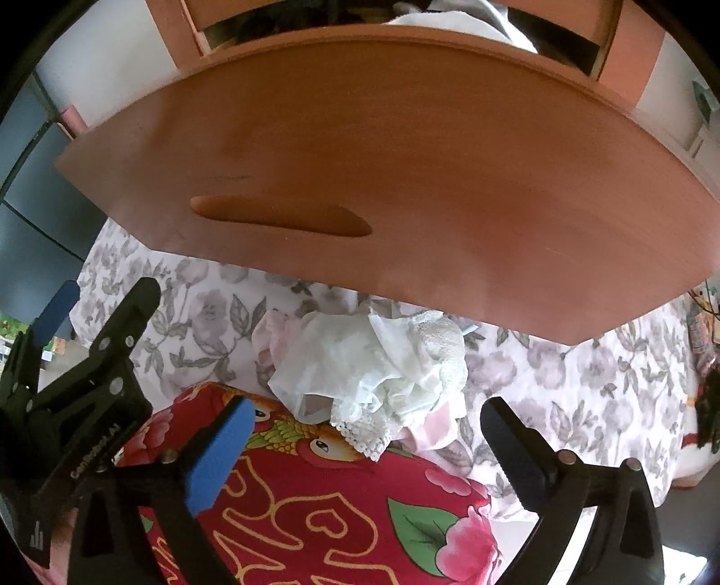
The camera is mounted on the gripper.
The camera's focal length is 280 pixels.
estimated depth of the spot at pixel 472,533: 11.5 cm
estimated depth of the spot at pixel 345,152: 7.1 cm
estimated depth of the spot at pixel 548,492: 5.3 cm
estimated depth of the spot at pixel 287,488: 12.0 cm
